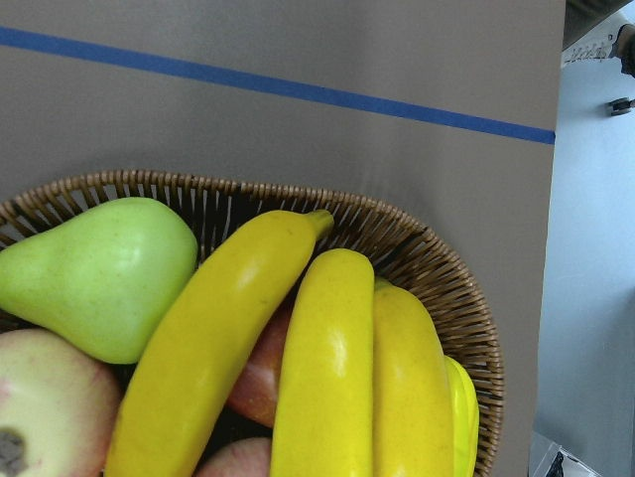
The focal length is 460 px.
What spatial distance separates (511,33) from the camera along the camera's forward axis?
1.049ft

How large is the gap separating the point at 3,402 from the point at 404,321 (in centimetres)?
15.9

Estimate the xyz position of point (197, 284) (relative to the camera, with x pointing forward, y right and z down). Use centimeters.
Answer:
(18.2, -4.8, 1.9)

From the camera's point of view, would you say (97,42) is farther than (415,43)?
No

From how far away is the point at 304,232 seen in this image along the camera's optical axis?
0.204 meters

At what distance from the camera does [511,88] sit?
1.047ft

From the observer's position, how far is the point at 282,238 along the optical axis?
194 mm

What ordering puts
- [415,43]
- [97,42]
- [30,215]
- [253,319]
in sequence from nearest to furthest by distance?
[253,319]
[30,215]
[97,42]
[415,43]

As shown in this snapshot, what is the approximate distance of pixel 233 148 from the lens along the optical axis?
0.898 feet

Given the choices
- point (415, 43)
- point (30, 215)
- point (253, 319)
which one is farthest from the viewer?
point (415, 43)

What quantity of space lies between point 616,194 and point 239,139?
4.483 feet

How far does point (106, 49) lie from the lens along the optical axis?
0.258 meters

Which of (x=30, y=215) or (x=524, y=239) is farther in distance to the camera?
(x=524, y=239)

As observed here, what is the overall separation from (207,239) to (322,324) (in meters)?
0.112

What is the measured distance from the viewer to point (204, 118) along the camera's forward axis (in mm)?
270

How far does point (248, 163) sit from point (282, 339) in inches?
5.11

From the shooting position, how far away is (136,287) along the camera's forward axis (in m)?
0.188

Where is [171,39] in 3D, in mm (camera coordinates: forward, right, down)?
(266, -85, -115)

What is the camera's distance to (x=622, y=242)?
1301 mm

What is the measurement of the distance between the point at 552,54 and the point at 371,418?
0.299 meters

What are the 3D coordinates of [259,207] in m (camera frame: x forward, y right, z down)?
(0.244, -0.031, -0.016)

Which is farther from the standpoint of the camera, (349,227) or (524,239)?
(524,239)

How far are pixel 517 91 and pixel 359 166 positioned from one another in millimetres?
130
